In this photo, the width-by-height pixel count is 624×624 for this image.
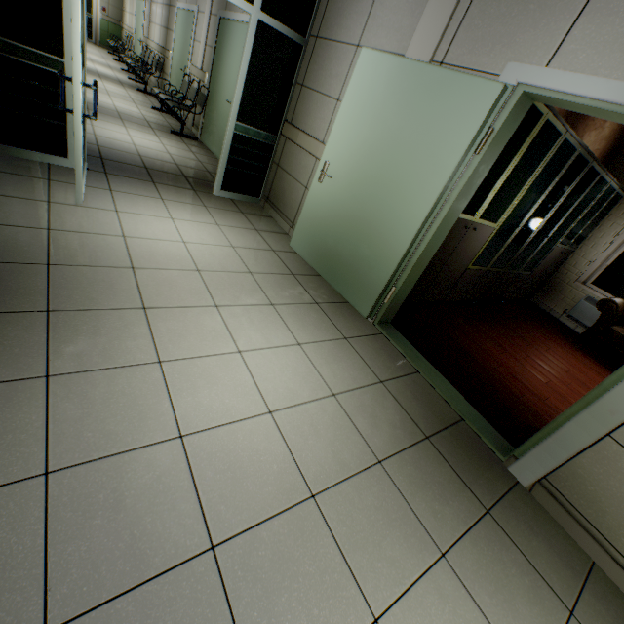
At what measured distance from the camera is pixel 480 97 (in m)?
2.16

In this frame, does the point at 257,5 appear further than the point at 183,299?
Yes

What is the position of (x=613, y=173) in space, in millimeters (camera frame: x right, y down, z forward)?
(5146, -2369, 5320)

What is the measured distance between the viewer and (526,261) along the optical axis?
15.6ft

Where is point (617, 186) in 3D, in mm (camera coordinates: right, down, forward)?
(4554, -1867, 4648)

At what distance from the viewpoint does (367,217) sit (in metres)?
2.96

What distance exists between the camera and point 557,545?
6.04 feet

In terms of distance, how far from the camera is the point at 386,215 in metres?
2.80

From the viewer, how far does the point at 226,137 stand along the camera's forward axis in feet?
13.0

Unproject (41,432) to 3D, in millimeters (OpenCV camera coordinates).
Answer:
(-1142, 508, 1316)

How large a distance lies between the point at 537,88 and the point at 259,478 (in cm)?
284

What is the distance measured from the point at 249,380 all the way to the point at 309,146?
3030 mm

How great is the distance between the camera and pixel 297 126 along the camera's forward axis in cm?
399

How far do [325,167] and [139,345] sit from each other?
8.23ft

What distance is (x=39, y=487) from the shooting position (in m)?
1.17

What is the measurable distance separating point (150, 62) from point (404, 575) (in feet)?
43.2

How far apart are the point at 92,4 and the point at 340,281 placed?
60.9ft

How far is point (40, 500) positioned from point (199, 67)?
8.07 meters

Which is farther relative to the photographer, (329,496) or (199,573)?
(329,496)

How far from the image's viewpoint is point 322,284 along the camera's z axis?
3.41 meters

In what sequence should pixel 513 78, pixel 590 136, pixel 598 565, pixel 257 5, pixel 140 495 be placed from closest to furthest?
pixel 140 495, pixel 598 565, pixel 513 78, pixel 257 5, pixel 590 136

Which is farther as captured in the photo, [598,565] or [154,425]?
[598,565]

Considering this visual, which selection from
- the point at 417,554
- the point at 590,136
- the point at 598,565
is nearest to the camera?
the point at 417,554
